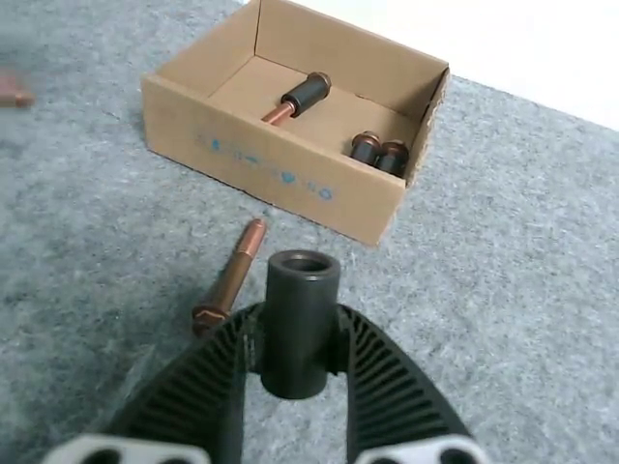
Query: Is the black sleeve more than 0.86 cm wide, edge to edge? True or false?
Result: true
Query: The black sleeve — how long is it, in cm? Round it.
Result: roughly 4 cm
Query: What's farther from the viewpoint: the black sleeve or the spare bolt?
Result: the spare bolt
